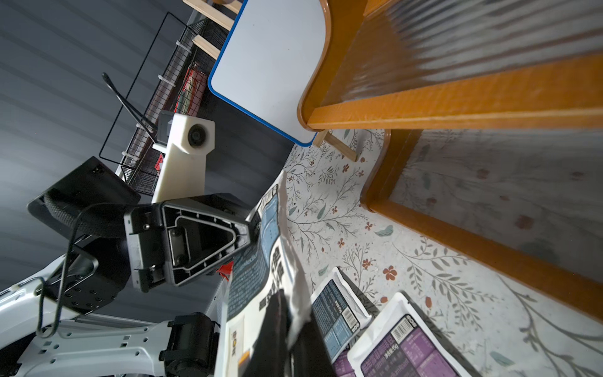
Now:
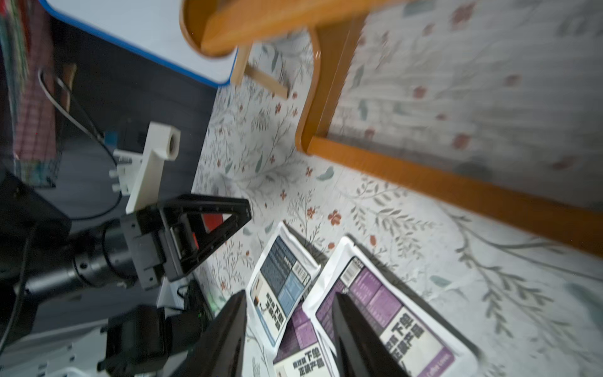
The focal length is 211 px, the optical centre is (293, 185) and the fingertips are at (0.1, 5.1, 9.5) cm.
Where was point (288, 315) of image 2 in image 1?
[332, 359]
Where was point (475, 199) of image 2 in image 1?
[542, 279]
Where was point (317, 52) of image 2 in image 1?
[387, 131]
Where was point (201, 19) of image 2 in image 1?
[311, 109]
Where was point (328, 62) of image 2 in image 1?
[397, 137]
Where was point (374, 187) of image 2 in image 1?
[433, 250]
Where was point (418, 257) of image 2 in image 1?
[477, 328]
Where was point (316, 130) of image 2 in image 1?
[380, 191]
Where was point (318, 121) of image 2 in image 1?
[383, 184]
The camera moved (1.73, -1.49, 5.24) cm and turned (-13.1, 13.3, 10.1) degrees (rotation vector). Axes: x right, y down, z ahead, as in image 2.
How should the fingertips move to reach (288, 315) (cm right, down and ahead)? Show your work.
Same point in image 1: (332, 359)
Lens distortion: small
Corrected for the turn = (332, 359) rotated by (13.1, -13.3, -10.1) degrees = (302, 283)
Shift in y = 283 − 315 = -32 px
Pixels from centre = 283 − 185 = 98 px
Depth = (focal length × move down − pixels from centre × move ahead) ÷ shift = (211 × (-1.49) − 98 × 5.24) ÷ (-32) = (-314.39 − 513.52) ÷ (-32) = -827.91 ÷ (-32) = 25.9 cm
Right of the camera ≈ -0.5 cm
Down from the camera ≈ 14.9 cm
From the fingertips = (right, down, depth) − fingertips = (-0.5, 14.9, 25.9) − (0.1, 5.1, 9.5) = (-0.6, 9.8, 16.4) cm
Would closing now pinch that exact spot? no
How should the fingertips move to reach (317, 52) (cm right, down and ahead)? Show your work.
Same point in image 1: (387, 131)
Lens distortion: small, but non-square pixels can throw off triangulation
Depth by eye ≈ 21.6 cm
Right of the camera ≈ 2.5 cm
Down from the camera ≈ -12.7 cm
From the fingertips = (right, down, depth) − fingertips = (2.5, -12.7, 21.6) − (0.1, 5.1, 9.5) = (2.4, -17.8, 12.1) cm
Would closing now pinch that exact spot? no
